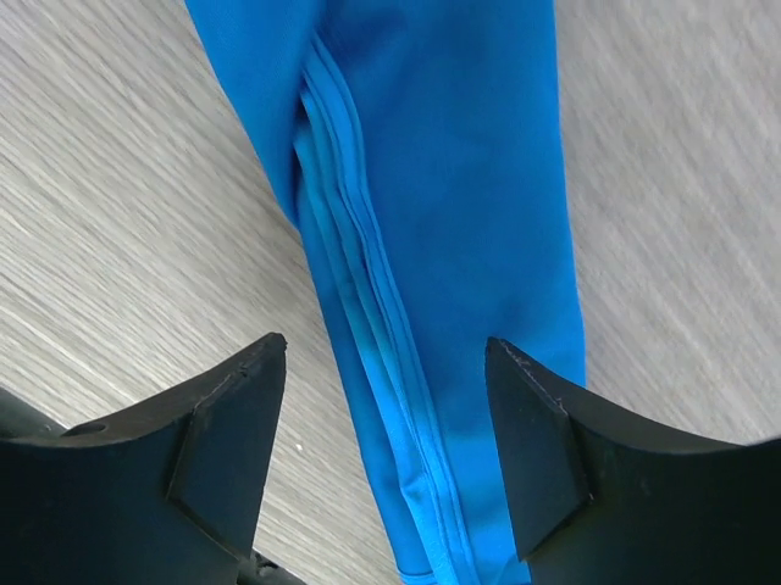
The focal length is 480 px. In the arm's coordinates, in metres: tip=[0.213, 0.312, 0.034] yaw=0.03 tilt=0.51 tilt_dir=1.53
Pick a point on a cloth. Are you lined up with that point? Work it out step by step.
Cloth: pixel (399, 118)
Spot straight below the gripper: (383, 348)
Gap right in the image ~ 0.004 m
Gap up in the image ~ 0.068 m
Image right, in the arm's axes = (cos(yaw), sin(yaw)) = (cos(0.03), sin(0.03)) = (1.000, 0.030)
Image up, in the arm's axes = (-sin(yaw), cos(yaw)) = (-0.030, 1.000)
Move = gap right * image right + gap up * image up = 0.004 * (1.000, 0.030) + 0.068 * (-0.030, 1.000) = (0.002, 0.068) m
Goal = tip + move = (0.213, 0.312) + (0.002, 0.068) = (0.215, 0.380) m
Length of the move = sqrt(0.002**2 + 0.068**2) = 0.068 m
Lined up (within 0.02 m)? 0.068 >= 0.02, so no
